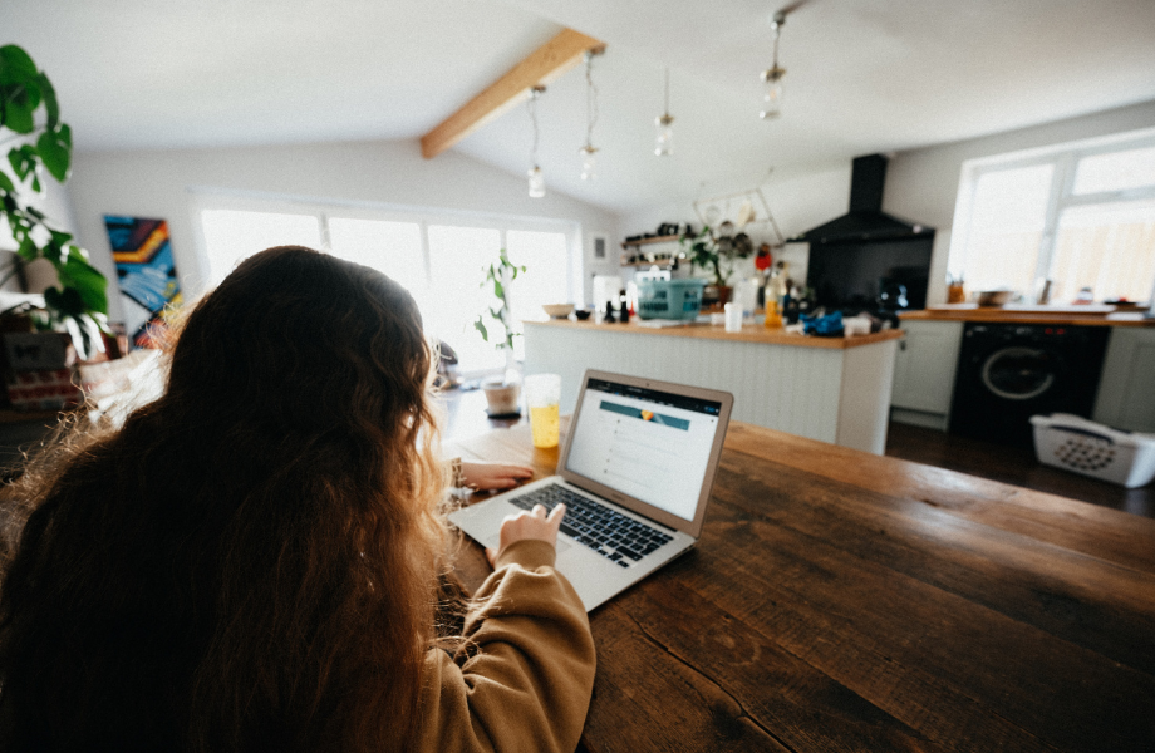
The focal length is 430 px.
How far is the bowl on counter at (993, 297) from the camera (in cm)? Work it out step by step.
Edges: (977, 298), (1010, 298)
Actual span ≈ 24.7 cm
Span in the image = 1010 − 977 = 33 px
Distance from the camera = focal length × actual span / span in the image = 430 × 24.7 / 33 = 321.8 cm
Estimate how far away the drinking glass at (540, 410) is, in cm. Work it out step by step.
Edges: (542, 373), (542, 448)
Actual span ≈ 18.7 cm
Span in the image = 448 − 373 = 75 px
Distance from the camera = focal length × actual span / span in the image = 430 × 18.7 / 75 = 107.2 cm
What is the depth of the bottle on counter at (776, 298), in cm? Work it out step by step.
Edges: (777, 261), (774, 327)
Actual span ≈ 35.0 cm
Span in the image = √((777 − 774)² + (327 − 261)²) = 66 px
Distance from the camera = focal length × actual span / span in the image = 430 × 35.0 / 66 = 228.0 cm
